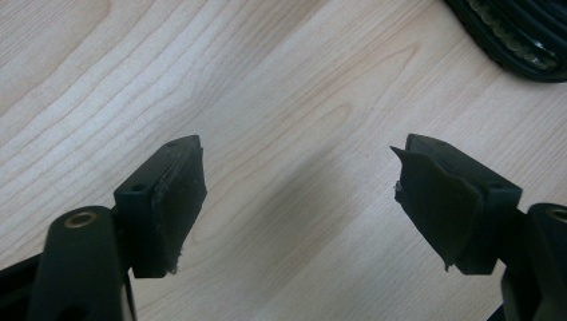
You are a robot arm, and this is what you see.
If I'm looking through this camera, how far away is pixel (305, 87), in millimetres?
150 mm
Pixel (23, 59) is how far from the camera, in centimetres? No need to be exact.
15 cm
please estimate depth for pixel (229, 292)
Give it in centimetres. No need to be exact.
14 cm
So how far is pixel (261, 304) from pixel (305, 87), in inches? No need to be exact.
4 in
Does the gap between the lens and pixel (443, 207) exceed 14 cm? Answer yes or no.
No
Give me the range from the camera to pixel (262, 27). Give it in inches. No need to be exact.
6 in
